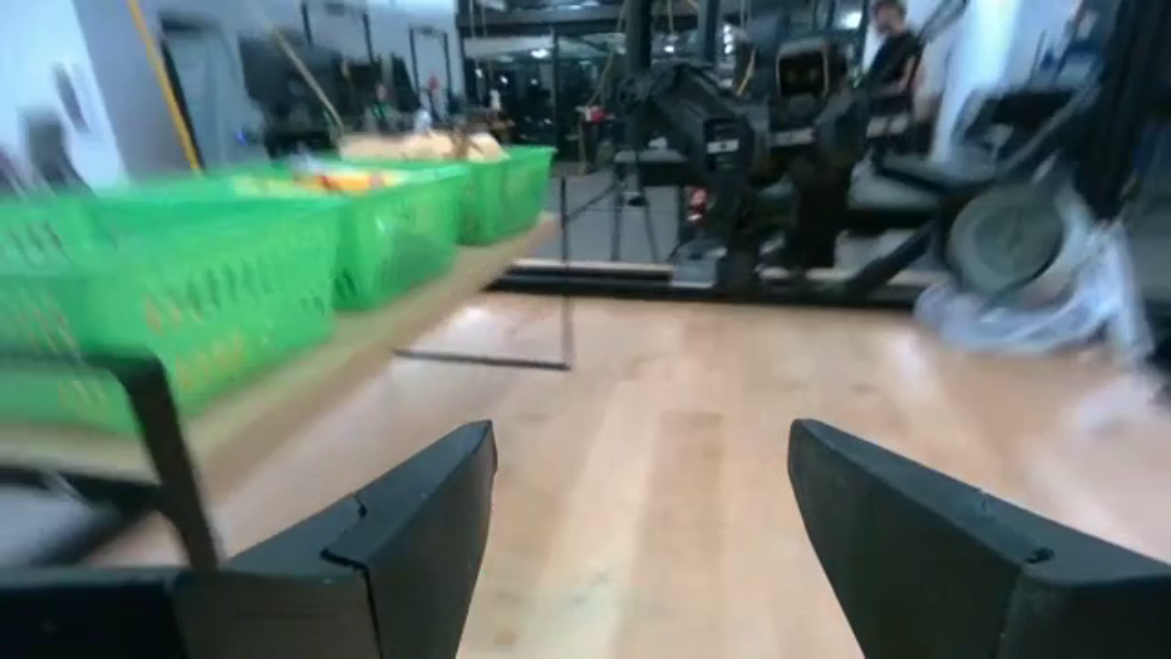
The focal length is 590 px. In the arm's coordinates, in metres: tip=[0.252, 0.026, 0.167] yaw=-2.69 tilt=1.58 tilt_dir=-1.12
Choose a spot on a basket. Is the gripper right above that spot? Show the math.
Basket: pixel (189, 282)
Going straight down, the gripper lands: below the image
Gap right in the image ≈ -0.126 m
Gap up in the image ≈ 0.066 m
Image right, in the arm's axes = (cos(yaw), sin(yaw)) = (cos(-2.69), sin(-2.69)) = (-0.900, -0.436)
Image up, in the arm's axes = (-sin(yaw), cos(yaw)) = (0.436, -0.900)
Move = gap right * image right + gap up * image up = -0.126 * (-0.900, -0.436) + 0.066 * (0.436, -0.900) = (0.142, -0.004) m
New position = tip + move = (0.252, 0.026) + (0.142, -0.004) = (0.394, 0.022) m
Distance to move = sqrt(0.142^2 + (-0.004)^2) = 0.142 m
Lined up (within 0.02 m)? 0.142 >= 0.02, so no
